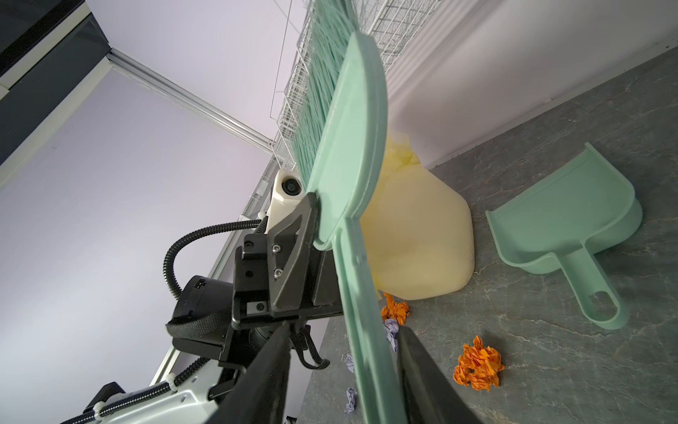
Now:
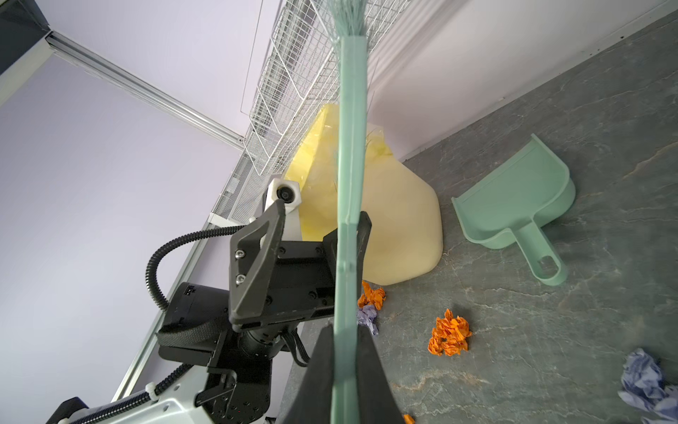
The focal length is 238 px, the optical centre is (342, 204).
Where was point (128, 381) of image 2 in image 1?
[164, 368]
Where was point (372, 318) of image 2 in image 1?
[394, 333]
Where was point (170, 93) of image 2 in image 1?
[207, 101]
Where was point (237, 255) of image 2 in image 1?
moved
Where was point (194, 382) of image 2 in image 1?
moved
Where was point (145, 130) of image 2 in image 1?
[185, 135]
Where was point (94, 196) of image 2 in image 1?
[141, 196]
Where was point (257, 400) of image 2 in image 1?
moved
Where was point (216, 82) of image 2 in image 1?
[248, 89]
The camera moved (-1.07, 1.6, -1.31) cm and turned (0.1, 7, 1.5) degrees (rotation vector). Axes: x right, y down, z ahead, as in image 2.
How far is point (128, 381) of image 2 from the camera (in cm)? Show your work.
Same point in image 1: (164, 368)
Lens distortion: small, but non-square pixels can throw off triangulation
Estimated depth: about 58.7 cm
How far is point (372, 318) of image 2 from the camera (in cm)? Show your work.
Same point in image 1: (394, 333)
Lens distortion: small, but non-square pixels can throw off triangulation
Estimated depth: about 48.4 cm
